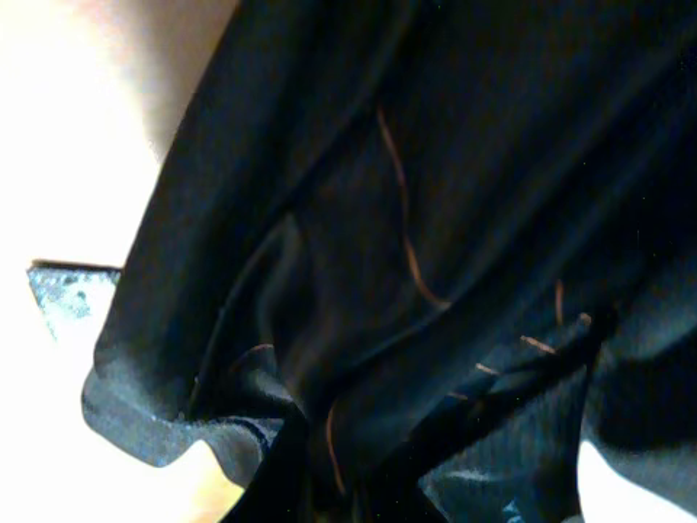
Q: If you stretched a string from the spot at pixel column 250, row 426 straight to the spot at pixel column 465, row 455, how long would it be? A rough figure will do. Tell me briefly.
A: 5 cm or so.
Q: If you stretched a string from the spot at pixel column 574, row 339 straight to the spot at pixel column 437, row 378, how long would it be? A rough figure will do. Tell me briefly.
A: 4 cm or so.
Q: If you stretched a string from the spot at pixel column 235, row 294 straight to the spot at pixel column 308, row 390, how long would it be? A rough figure will do. Tell me briefly.
A: 3 cm or so.
Q: Are the camera and the spot at pixel column 325, row 376 separated by more than 6 cm? (yes/no)
A: yes
Q: the depth at the spot at pixel column 437, row 378? A rough figure will do. Tell me briefly.
A: Its depth is about 10 cm.
